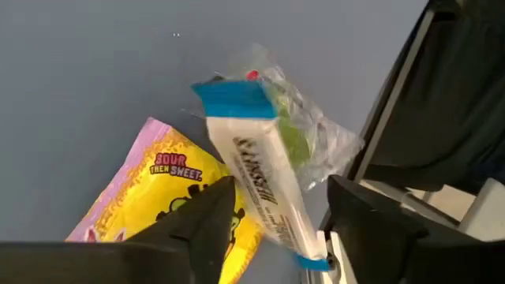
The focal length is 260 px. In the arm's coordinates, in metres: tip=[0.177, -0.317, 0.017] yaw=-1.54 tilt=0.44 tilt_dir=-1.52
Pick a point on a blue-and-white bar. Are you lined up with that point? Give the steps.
Blue-and-white bar: at (264, 170)
Where the gripper would land: (278, 189)
Offset right in the image ≈ -0.014 m
Offset up in the image ≈ 0.017 m
Image right, in the arm's axes = (cos(yaw), sin(yaw)) = (cos(-1.54), sin(-1.54)) = (0.031, -1.000)
Image up, in the arm's axes = (-sin(yaw), cos(yaw)) = (1.000, 0.031)
Move = offset right × image right + offset up × image up = -0.014 × (0.031, -1.000) + 0.017 × (1.000, 0.031) = (0.017, 0.015) m
Goal = tip + move = (0.177, -0.317) + (0.017, 0.015) = (0.194, -0.302) m
Length of the move = √(0.017² + 0.015²) = 0.023 m
Lined up (within 0.02 m)? 0.023 ≥ 0.02, so no
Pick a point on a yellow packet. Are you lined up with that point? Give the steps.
Yellow packet: at (150, 196)
Where the gripper would land: (278, 189)
Offset right in the image ≈ -0.051 m
Offset up in the image ≈ 0.008 m (measured in the arm's xy plane; from this camera angle, the point appears below the landing spot)
Image right, in the arm's axes = (cos(yaw), sin(yaw)) = (cos(-1.54), sin(-1.54)) = (0.031, -1.000)
Image up, in the arm's axes = (-sin(yaw), cos(yaw)) = (1.000, 0.031)
Move = offset right × image right + offset up × image up = -0.051 × (0.031, -1.000) + 0.008 × (1.000, 0.031) = (0.006, 0.051) m
Goal = tip + move = (0.177, -0.317) + (0.006, 0.051) = (0.183, -0.266) m
Length of the move = √(0.006² + 0.051²) = 0.051 m
Lined up (within 0.02 m)? 0.051 ≥ 0.02, so no
